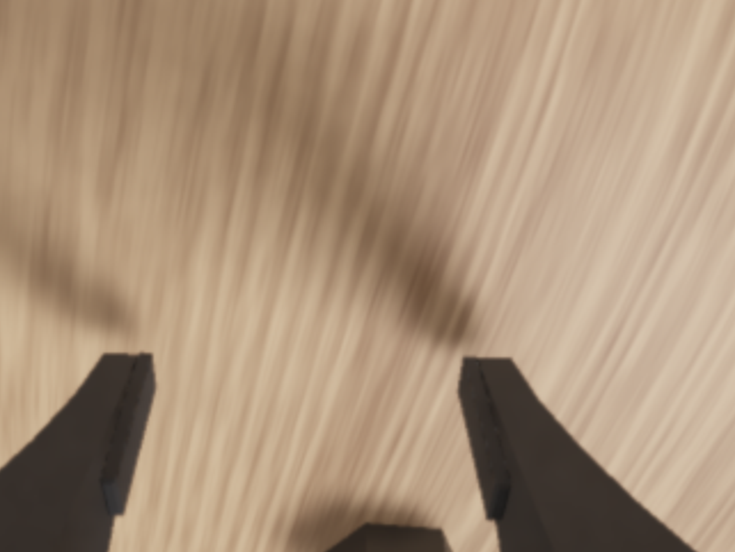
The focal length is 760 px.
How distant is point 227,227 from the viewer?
4.19 inches

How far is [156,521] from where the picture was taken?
0.455ft

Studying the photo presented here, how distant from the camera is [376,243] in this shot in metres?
0.11

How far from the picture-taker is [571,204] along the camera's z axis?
0.350 ft

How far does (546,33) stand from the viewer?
0.09 m

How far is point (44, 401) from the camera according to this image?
123mm
